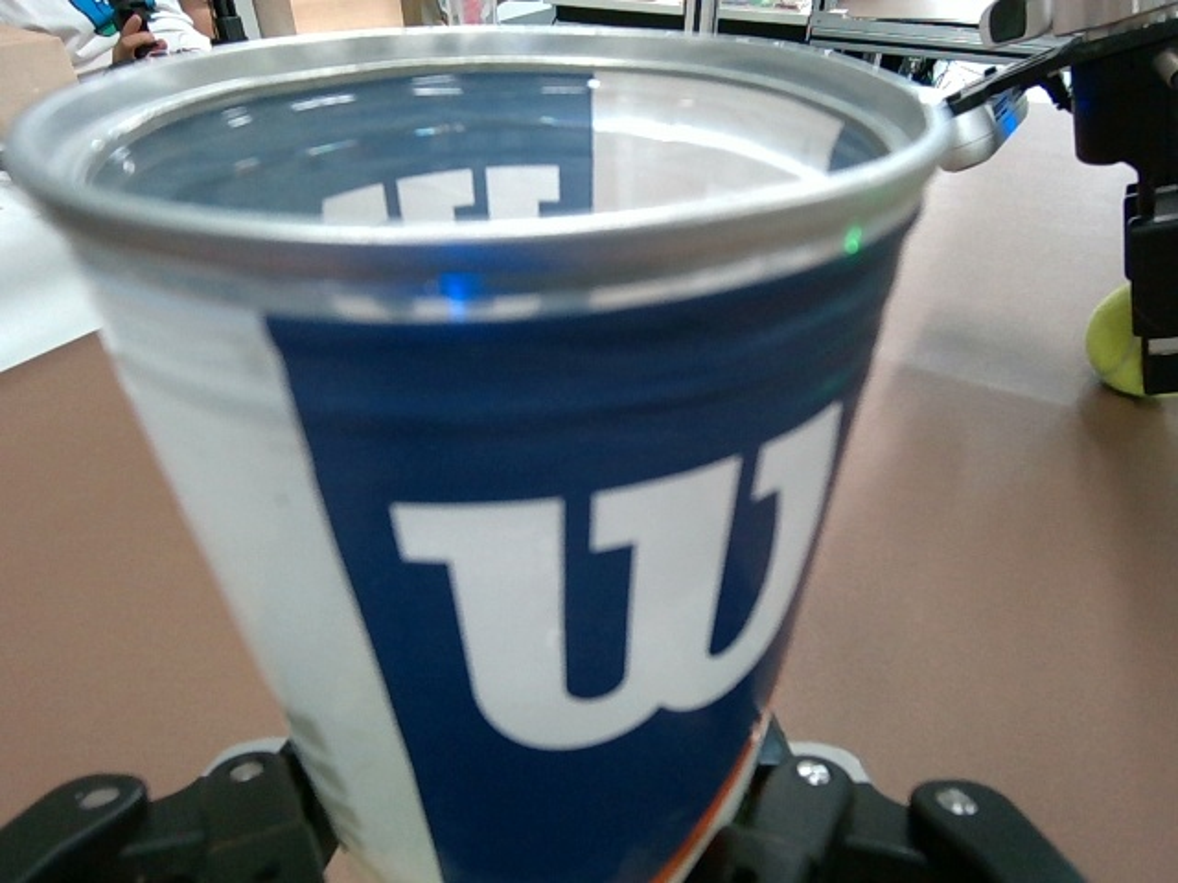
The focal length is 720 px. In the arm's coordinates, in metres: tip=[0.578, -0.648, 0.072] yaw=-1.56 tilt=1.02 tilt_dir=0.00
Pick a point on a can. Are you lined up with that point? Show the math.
Can: at (492, 317)
Going straight down, the gripper lands at: (559, 857)
Offset right in the picture ≈ 0.002 m
Offset up in the picture ≈ -0.045 m (measured parallel to the ground, though from here the point appears above the landing spot)
Picture right, in the arm's axes = (cos(yaw), sin(yaw)) = (cos(-1.56), sin(-1.56)) = (0.011, -1.000)
Picture up, in the arm's axes = (-sin(yaw), cos(yaw)) = (1.000, 0.011)
Move = offset right · picture right + offset up · picture up = 0.002 · (0.011, -1.000) + (-0.045) · (1.000, 0.011) = (-0.045, -0.002) m
New position = tip + move = (0.578, -0.648) + (-0.045, -0.002) = (0.533, -0.650) m
Length of the move = √((-0.045)² + (-0.002)²) = 0.045 m
Lined up (within 0.02 m)? 0.045 ≥ 0.02, so no
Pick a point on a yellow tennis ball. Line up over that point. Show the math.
Yellow tennis ball: at (1114, 350)
Going straight down, the gripper lands at: (559, 857)
Offset right in the picture ≈ 0.289 m
Offset up in the picture ≈ 0.235 m
Picture right, in the arm's axes = (cos(yaw), sin(yaw)) = (cos(-1.56), sin(-1.56)) = (0.011, -1.000)
Picture up, in the arm's axes = (-sin(yaw), cos(yaw)) = (1.000, 0.011)
Move = offset right · picture right + offset up · picture up = 0.289 · (0.011, -1.000) + 0.235 · (1.000, 0.011) = (0.238, -0.286) m
New position = tip + move = (0.578, -0.648) + (0.238, -0.286) = (0.816, -0.934) m
Length of the move = √(0.238² + (-0.286)²) = 0.372 m
Lined up before moving (within 0.02 m)? 0.372 ≥ 0.02, so no
